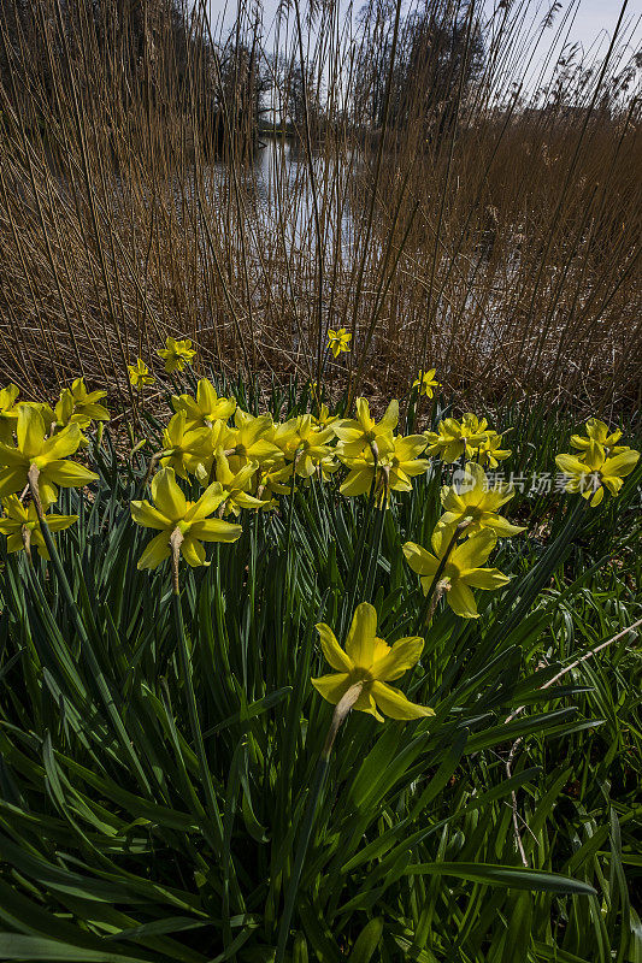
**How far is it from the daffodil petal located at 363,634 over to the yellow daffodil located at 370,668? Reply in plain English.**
That's roughly 0.023 m.

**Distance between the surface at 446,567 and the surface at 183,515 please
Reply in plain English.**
About 0.202 m apart.

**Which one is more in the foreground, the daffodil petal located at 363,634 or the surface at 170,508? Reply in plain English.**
The daffodil petal located at 363,634 is closer.

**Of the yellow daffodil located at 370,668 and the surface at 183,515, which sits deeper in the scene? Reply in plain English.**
That's the surface at 183,515.

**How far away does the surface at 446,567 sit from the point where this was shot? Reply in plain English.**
Its depth is about 0.508 m.

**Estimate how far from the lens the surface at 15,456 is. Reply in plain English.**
0.475 m from the camera.

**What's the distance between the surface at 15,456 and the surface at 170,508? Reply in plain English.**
Approximately 0.119 m.

